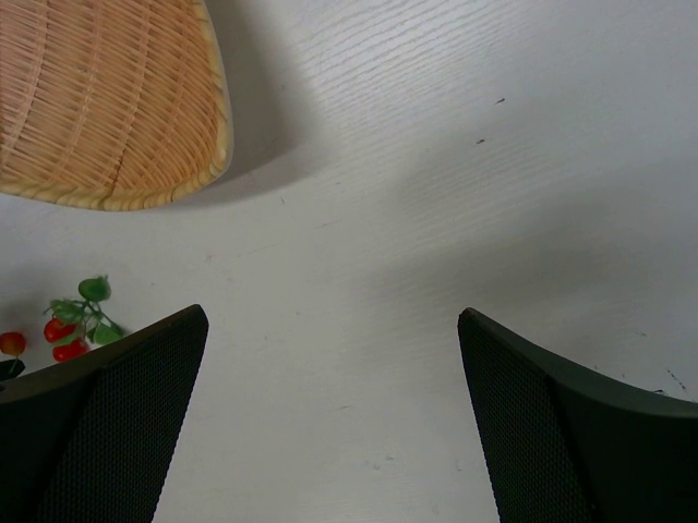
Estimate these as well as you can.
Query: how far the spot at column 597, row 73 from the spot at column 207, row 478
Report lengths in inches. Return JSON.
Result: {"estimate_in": 17.2}
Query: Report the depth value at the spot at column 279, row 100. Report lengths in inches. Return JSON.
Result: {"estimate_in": 10.1}
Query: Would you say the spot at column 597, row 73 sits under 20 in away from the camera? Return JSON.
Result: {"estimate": true}
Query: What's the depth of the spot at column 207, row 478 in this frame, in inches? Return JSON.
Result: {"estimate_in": 15.9}
